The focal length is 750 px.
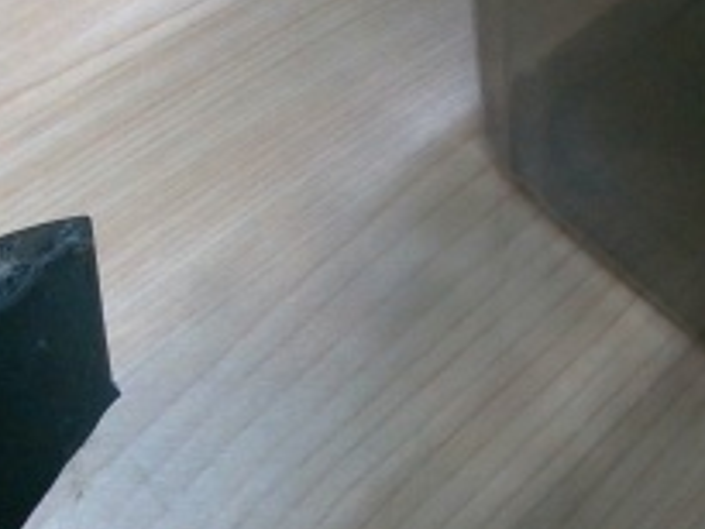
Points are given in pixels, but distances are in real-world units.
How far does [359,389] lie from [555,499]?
4.4 centimetres

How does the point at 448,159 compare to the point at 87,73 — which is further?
the point at 87,73

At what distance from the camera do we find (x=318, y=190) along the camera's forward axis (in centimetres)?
17.9

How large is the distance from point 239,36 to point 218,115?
28 mm

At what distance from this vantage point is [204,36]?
0.676 ft

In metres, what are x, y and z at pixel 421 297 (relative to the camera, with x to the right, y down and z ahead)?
(0.015, 0.007, 0.164)

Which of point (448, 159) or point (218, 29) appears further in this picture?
point (218, 29)

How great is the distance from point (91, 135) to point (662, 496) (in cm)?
15.6

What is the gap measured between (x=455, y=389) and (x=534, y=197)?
5.0 cm

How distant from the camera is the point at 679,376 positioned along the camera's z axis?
149 millimetres

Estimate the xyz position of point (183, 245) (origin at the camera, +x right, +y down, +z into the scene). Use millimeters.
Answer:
(-39, -5, 176)

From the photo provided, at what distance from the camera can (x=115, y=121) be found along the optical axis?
0.20 m

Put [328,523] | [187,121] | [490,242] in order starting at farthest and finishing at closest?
[187,121] → [490,242] → [328,523]

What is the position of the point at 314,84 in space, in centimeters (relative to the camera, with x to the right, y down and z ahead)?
(-1.0, -4.7, 19.4)

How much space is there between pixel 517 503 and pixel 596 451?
1.9 centimetres

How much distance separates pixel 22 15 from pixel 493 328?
162 millimetres

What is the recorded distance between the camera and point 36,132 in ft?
0.64

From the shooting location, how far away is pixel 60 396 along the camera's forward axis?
0.08 meters

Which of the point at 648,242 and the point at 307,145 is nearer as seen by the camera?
the point at 648,242

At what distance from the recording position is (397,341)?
160 mm

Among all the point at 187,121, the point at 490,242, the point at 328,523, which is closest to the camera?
the point at 328,523

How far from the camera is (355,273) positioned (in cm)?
16.8

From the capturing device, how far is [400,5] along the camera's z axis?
204mm
